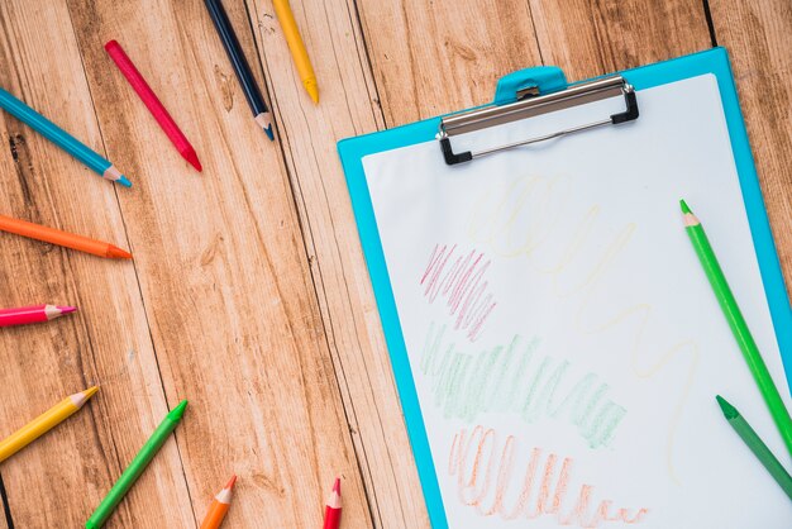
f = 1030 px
* **the red colored pencil at (152, 103) est. width:** 9 mm
* **bigger object the red colored pencil at (152, 103) | the metal clip at (532, 112):** the metal clip
